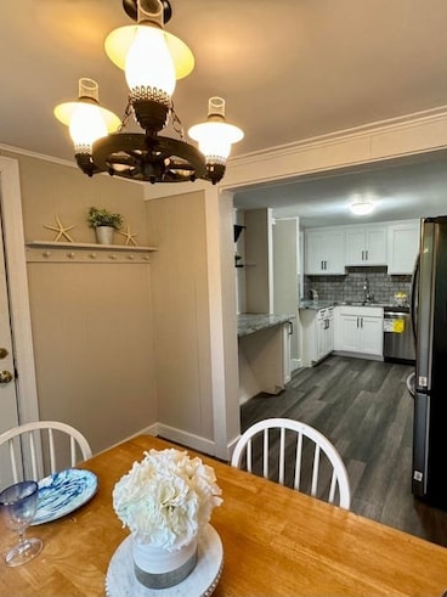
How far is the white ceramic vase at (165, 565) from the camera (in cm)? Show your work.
Opposite edges: (132, 560), (197, 560)
Physical size ~ 14.7 cm
Apparent size = 197 - 132 = 65 px
Focal length ~ 330 px
Distance from the camera = focal length * physical size / apparent size = 330 * 14.7 / 65 = 74.6 cm
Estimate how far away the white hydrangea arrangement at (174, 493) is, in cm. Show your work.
Opposite edges: (200, 457), (133, 536)
Physical size ~ 22.6 cm
Apparent size = sqrt((200 - 133)**2 + (536 - 457)**2) = 104 px
Distance from the camera = focal length * physical size / apparent size = 330 * 22.6 / 104 = 71.7 cm
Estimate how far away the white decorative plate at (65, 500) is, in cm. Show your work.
Opposite edges: (32, 525), (96, 475)
Physical size ~ 27.3 cm
Apparent size = sqrt((96 - 32)**2 + (525 - 475)**2) = 81 px
Distance from the camera = focal length * physical size / apparent size = 330 * 27.3 / 81 = 111.2 cm
